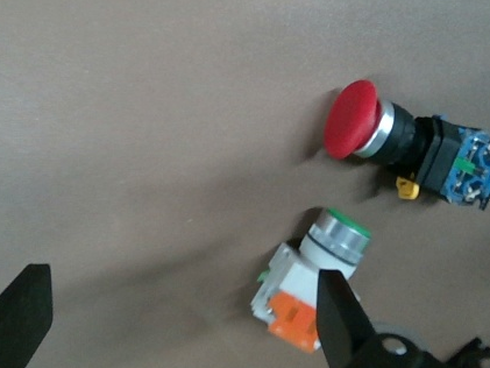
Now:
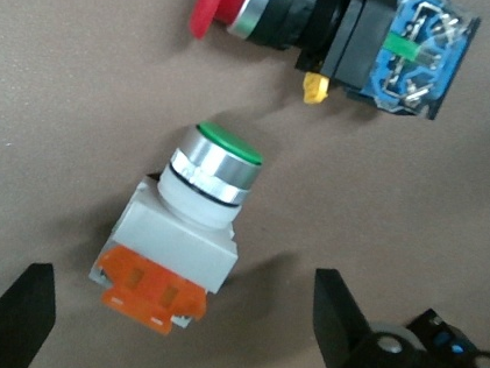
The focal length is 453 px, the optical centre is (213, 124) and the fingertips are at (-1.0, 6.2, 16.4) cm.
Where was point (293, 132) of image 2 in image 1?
[382, 212]
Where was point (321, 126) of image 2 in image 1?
[401, 209]
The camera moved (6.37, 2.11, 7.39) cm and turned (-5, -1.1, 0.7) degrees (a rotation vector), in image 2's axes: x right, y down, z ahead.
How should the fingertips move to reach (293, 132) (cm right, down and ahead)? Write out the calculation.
Match in image 1: (382, 212)
Lens distortion: small
Corrected for the turn = (382, 212) rotated by (5, 1.1, -0.7) degrees = (391, 170)
Parallax in x = 391 − 293 = 98 px
Pixels from centre = 391 − 213 = 178 px
Depth = (focal length × move right − pixels from centre × move ahead) ÷ parallax = (453 × 6.37 − 178 × 7.39) ÷ 98 = (2885.61 − 1315.42) ÷ 98 = 1570.19 ÷ 98 = 16.0 cm
Right of the camera = (x − centre x) × depth ÷ focal length = (293 − 213) × 16.0 ÷ 453 = 2.8 cm
Down from the camera = (y − centre y) × depth ÷ focal length = (132 − 124) × 16.0 ÷ 453 = 0.3 cm
Offset = (right, down, depth) − fingertips = (2.8, 0.3, 16.0) − (-1.0, 6.2, 16.4) = (3.8, -5.9, -0.4) cm
If I closed now, would that point be between the fingertips? no
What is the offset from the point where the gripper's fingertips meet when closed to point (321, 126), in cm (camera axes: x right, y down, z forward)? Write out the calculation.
Match in image 1: (401, 209)
Lens distortion: small
Corrected for the turn = (401, 209) rotated by (5, 1.1, -0.7) degrees = (410, 167)
Parallax in x = 410 − 321 = 89 px
Pixels from centre = 410 − 213 = 197 px
Depth = (focal length × move right − pixels from centre × move ahead) ÷ parallax = (453 × 6.37 − 197 × 7.39) ÷ 89 = (2885.61 − 1455.83) ÷ 89 = 1429.78 ÷ 89 = 16.1 cm
Right of the camera = (x − centre x) × depth ÷ focal length = (321 − 213) × 16.1 ÷ 453 = 3.8 cm
Down from the camera = (y − centre y) × depth ÷ focal length = (126 − 124) × 16.1 ÷ 453 = 0.1 cm
Offset = (right, down, depth) − fingertips = (3.8, 0.1, 16.1) − (-1.0, 6.2, 16.4) = (4.8, -6.1, -0.3) cm
If I closed now, would that point be between the fingertips? no
